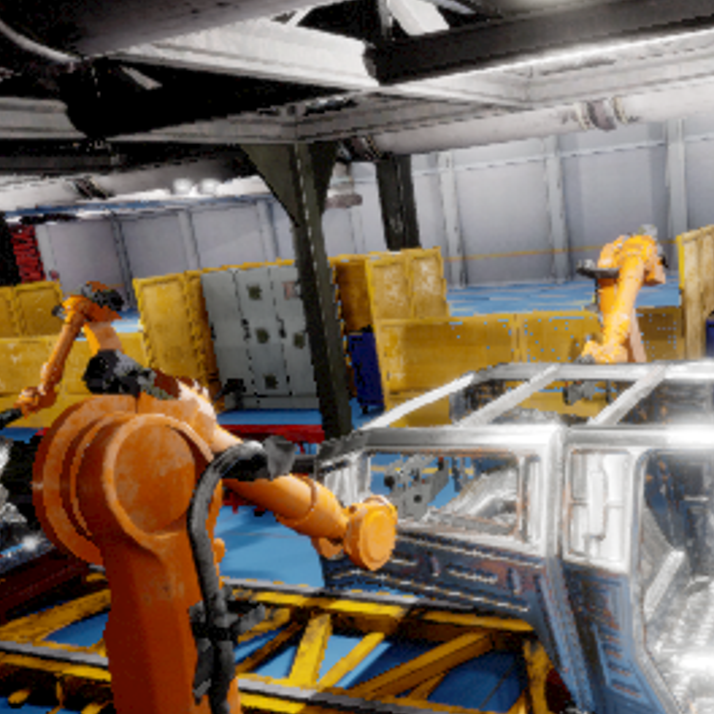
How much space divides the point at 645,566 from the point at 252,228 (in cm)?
3213

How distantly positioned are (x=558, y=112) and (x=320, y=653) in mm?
4018

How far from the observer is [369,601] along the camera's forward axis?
593cm

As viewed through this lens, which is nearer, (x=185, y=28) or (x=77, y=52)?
(x=185, y=28)

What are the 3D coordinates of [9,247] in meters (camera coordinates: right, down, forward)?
(-6.11, -1.89, 17.39)

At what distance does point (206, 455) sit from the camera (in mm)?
2209

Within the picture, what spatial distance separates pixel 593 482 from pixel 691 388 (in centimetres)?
153

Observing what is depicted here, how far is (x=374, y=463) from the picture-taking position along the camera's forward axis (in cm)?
1020

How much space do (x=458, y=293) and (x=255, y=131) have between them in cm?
2276

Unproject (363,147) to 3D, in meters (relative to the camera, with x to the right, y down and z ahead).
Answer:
(0.11, -1.62, 7.07)

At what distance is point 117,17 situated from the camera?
6.66ft

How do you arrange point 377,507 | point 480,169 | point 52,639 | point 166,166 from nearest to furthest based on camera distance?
point 377,507 < point 52,639 < point 166,166 < point 480,169

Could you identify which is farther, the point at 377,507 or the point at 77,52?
the point at 377,507

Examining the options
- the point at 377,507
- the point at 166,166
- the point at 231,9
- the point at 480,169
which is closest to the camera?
the point at 231,9

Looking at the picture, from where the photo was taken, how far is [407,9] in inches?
184

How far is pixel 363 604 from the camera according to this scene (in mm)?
5941

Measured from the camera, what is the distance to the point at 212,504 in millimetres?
2176

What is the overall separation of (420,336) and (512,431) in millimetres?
7396

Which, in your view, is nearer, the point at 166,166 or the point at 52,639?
the point at 52,639

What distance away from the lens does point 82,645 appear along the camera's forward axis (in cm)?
662

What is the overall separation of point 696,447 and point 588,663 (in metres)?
1.03

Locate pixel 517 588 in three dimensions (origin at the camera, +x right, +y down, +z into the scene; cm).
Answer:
(69, 99, 355)

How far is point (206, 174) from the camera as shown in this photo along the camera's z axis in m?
8.02
